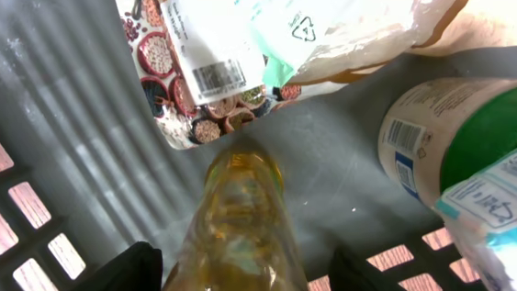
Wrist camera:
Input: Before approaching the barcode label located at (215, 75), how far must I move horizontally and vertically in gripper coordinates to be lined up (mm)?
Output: Left: 12 millimetres, then up: 44 millimetres
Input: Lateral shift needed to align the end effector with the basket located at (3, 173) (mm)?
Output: Left: 123 millimetres
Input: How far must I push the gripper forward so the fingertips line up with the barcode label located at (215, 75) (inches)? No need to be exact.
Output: 3 inches
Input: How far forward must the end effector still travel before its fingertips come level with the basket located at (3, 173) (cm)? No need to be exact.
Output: 6 centimetres
